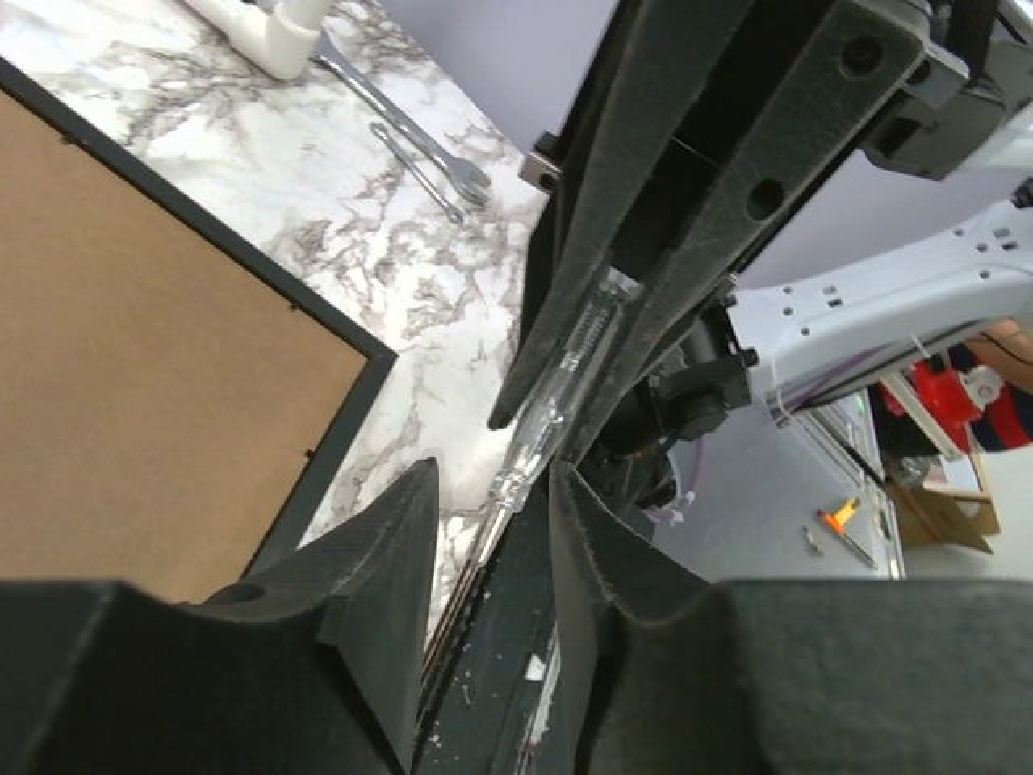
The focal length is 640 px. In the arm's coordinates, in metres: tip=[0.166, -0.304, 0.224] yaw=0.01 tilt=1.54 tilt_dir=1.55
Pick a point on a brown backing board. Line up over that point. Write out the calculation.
Brown backing board: pixel (170, 394)
Going straight down, the gripper lands at: (493, 475)
Gap right in the picture ≈ -0.058 m
Gap up in the picture ≈ 0.115 m
Picture right, in the arm's axes = (cos(yaw), sin(yaw)) = (cos(0.01), sin(0.01)) = (1.000, 0.010)
Picture up, in the arm's axes = (-sin(yaw), cos(yaw)) = (-0.010, 1.000)
Move = gap right × picture right + gap up × picture up = -0.058 × (1.000, 0.010) + 0.115 × (-0.010, 1.000) = (-0.059, 0.114) m
Goal = tip + move = (0.166, -0.304) + (-0.059, 0.114) = (0.107, -0.190) m
Length of the move = √((-0.059)² + 0.114²) = 0.128 m
Lined up before the move (within 0.02 m)? 0.128 ≥ 0.02, so no
